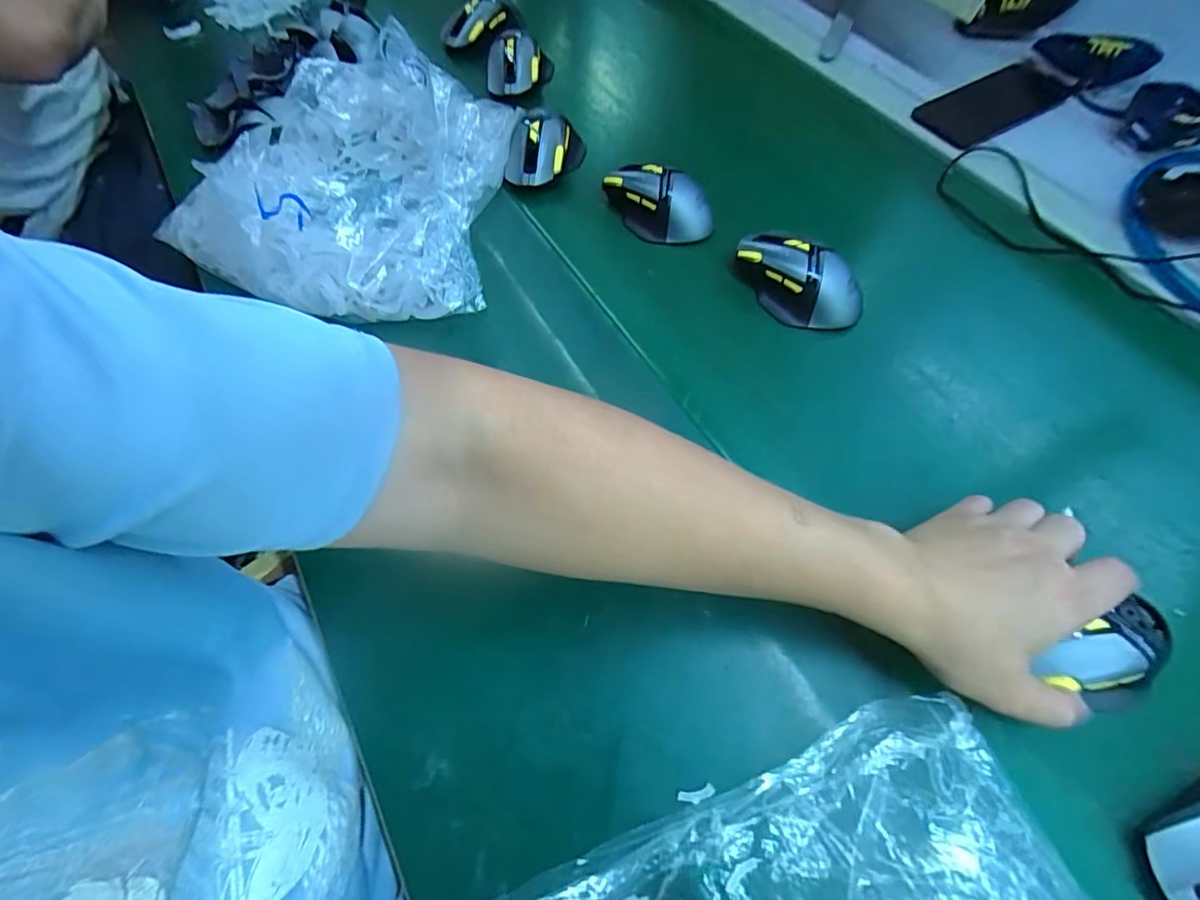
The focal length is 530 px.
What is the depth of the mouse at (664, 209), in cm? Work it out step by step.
Edges: (608, 202), (709, 203)
Real size ≈ 9.8 cm
Size in pixels = √((709 - 608)² + (203 - 202)²) = 101 px
Depth = focal length · real size / size in pixels = 530 · 9.8 / 101 = 51.4 cm
